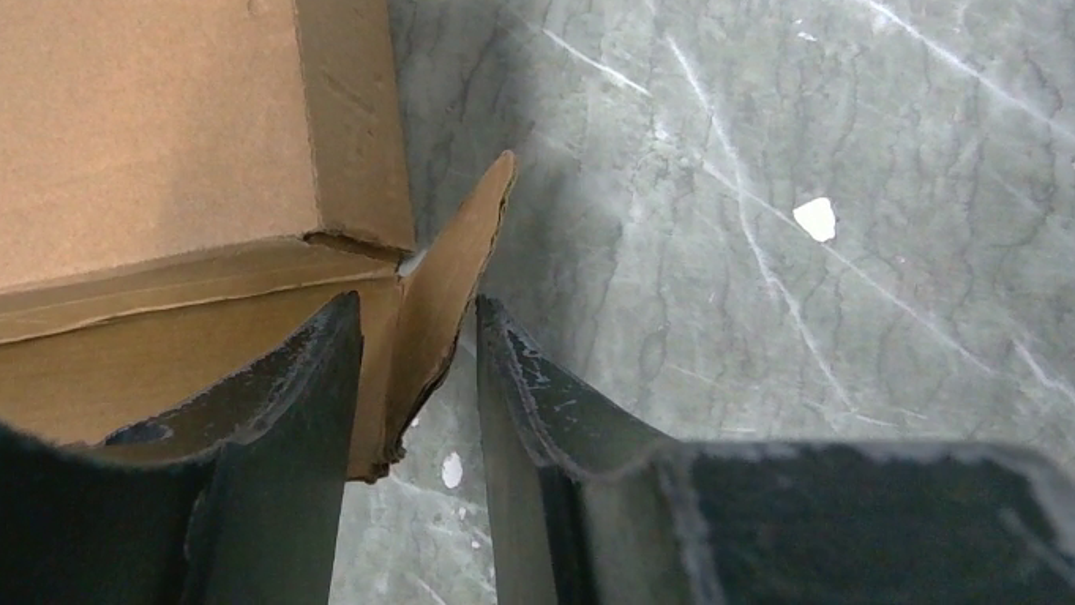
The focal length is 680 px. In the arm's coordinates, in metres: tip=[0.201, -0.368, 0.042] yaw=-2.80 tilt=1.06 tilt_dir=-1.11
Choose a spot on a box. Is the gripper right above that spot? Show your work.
Box: at (90, 147)
Going straight down, the gripper lands at: (419, 310)
Gap right in the picture ≈ -0.056 m
Gap up in the picture ≈ 0.030 m
Picture right, in the arm's axes = (cos(yaw), sin(yaw)) = (cos(-2.80), sin(-2.80)) = (-0.942, -0.335)
Picture up, in the arm's axes = (-sin(yaw), cos(yaw)) = (0.335, -0.942)
Move = gap right * picture right + gap up * picture up = -0.056 * (-0.942, -0.335) + 0.030 * (0.335, -0.942) = (0.063, -0.009) m
New position = tip + move = (0.201, -0.368) + (0.063, -0.009) = (0.264, -0.377) m
Distance to move = sqrt(0.063^2 + (-0.009)^2) = 0.064 m
Lined up (within 0.02 m)? 0.064 >= 0.02, so no
